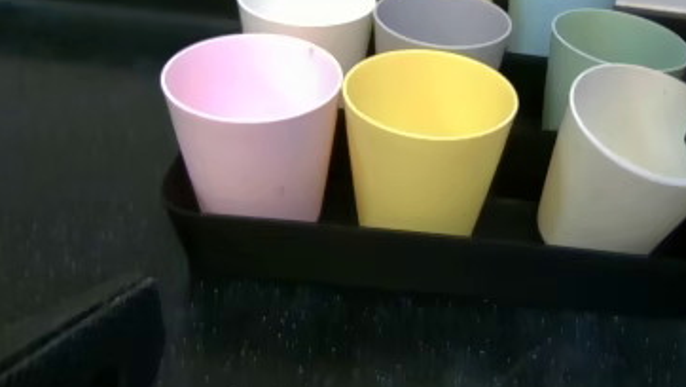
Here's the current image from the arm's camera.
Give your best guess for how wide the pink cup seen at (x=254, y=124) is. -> Approx. 6.4 cm.
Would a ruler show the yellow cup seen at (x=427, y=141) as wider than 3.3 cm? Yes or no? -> Yes.
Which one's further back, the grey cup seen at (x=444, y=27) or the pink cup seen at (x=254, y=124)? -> The grey cup.
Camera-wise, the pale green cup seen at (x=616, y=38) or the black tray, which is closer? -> The black tray.
